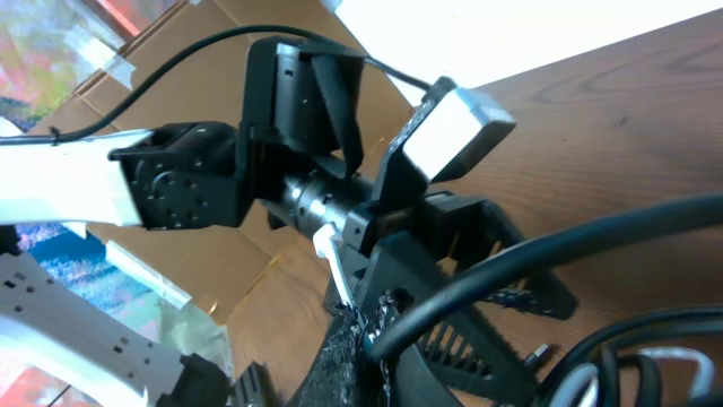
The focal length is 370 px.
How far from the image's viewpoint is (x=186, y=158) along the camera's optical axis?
8.62 inches

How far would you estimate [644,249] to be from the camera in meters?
0.300

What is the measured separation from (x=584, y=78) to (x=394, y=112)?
58.3 cm

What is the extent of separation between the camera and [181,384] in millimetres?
381

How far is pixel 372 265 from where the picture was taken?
149 millimetres

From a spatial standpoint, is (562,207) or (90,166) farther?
(562,207)

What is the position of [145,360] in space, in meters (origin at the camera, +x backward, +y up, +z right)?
(-0.369, -0.161, -0.216)

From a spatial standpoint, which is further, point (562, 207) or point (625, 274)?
point (562, 207)

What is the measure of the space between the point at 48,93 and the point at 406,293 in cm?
97.3

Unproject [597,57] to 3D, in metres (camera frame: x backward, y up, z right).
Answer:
(-0.562, 0.224, 0.370)

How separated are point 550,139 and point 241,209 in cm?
43.9

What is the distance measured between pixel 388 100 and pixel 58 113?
2.593 feet

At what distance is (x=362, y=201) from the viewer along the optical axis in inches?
8.26

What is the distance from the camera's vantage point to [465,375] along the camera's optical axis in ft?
0.469

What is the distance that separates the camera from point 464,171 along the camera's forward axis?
179mm

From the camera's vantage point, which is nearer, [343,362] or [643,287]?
[343,362]

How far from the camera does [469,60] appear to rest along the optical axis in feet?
2.637
